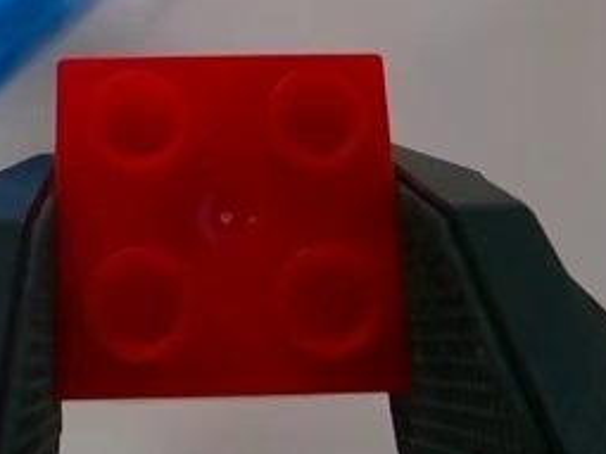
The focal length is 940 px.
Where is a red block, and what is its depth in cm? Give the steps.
Location: (229, 224)
Endpoints: (225, 55), (232, 395)
Size in the image = sqrt((232 - 225)^2 + (395 - 55)^2) = 340 px
True size ≈ 3.0 cm
Depth = focal length * true size / size in the image = 940 * 3.0 / 340 = 8.3 cm
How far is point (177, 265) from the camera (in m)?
0.083
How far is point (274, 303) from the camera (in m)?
0.082
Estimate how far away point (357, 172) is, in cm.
8.5
